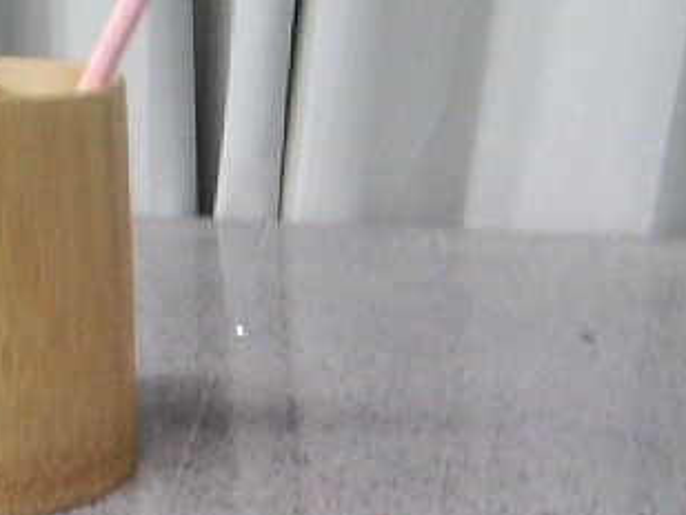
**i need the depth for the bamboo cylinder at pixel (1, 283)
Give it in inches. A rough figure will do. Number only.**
12

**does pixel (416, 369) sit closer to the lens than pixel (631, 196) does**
Yep

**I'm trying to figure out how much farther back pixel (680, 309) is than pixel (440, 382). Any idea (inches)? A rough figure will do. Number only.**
4

